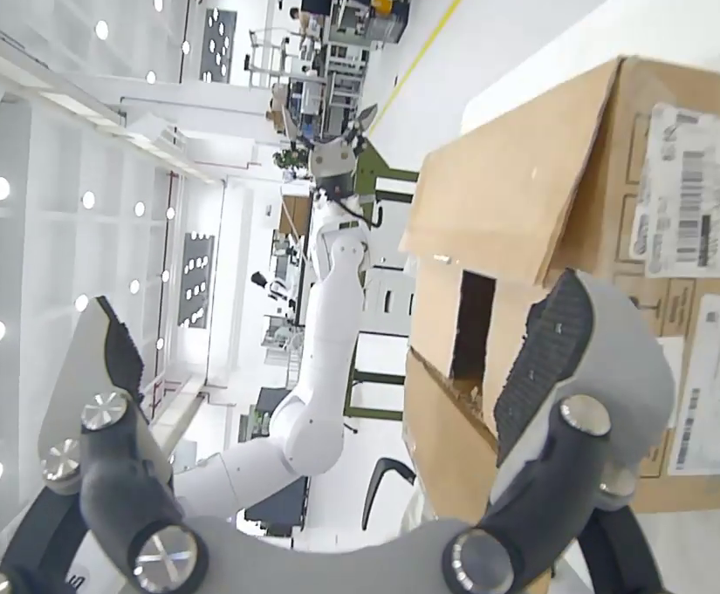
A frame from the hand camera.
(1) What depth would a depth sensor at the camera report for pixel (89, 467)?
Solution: Approx. 69 mm.
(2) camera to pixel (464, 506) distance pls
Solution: Approx. 333 mm.
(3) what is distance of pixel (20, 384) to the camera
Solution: Approx. 4462 mm.
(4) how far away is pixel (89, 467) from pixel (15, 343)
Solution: Approx. 5775 mm.
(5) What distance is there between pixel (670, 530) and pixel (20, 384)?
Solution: Approx. 5911 mm.
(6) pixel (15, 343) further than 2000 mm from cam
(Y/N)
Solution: Y.
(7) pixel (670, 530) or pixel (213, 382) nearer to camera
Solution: Pixel (670, 530).
